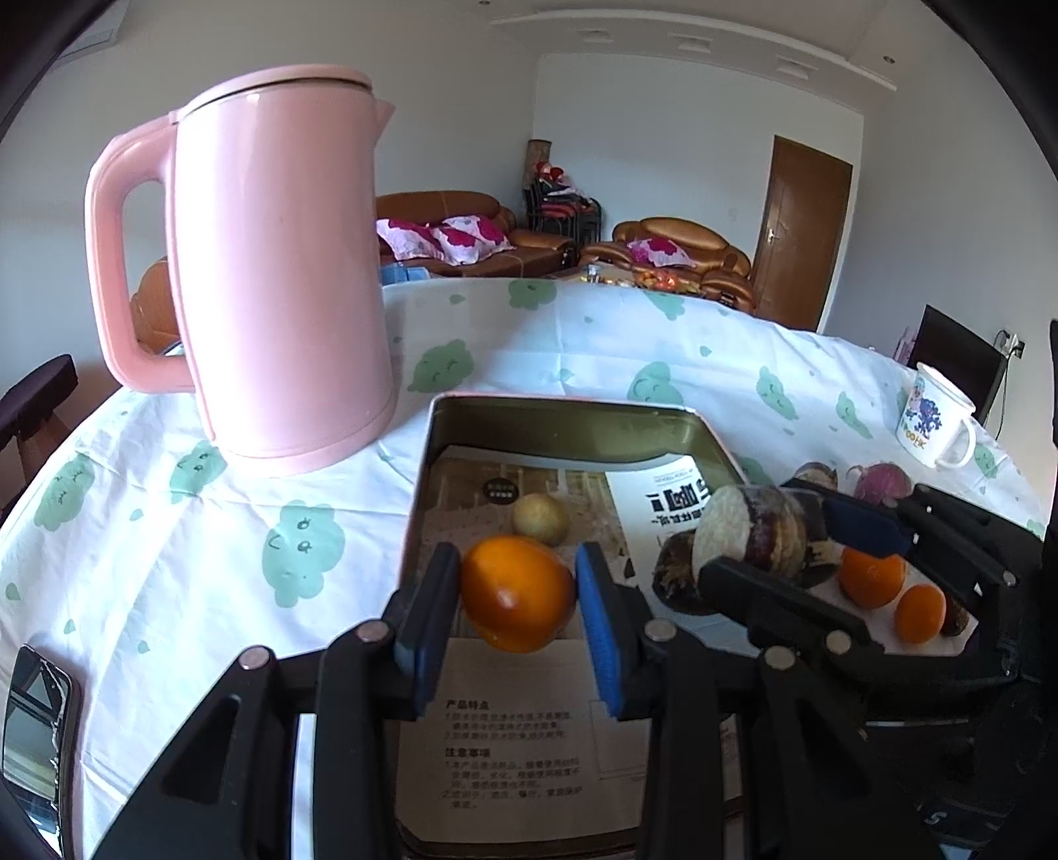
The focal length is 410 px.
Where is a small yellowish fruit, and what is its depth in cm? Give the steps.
Location: (541, 520)
Edges: (511, 505), (569, 529)
Size in the image = sqrt((569 - 511)**2 + (529 - 505)**2) = 63 px
True size ~ 2.8 cm
Distance from the camera = focal length * true size / size in the image = 410 * 2.8 / 63 = 18.2 cm
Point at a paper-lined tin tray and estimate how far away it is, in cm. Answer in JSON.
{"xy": [569, 424], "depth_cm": 22.5}
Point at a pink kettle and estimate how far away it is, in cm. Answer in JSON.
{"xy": [278, 265], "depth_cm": 16.0}
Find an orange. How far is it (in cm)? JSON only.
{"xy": [516, 593], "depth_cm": 10.6}
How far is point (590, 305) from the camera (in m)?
0.350
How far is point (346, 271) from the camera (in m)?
0.192
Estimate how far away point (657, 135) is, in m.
2.990
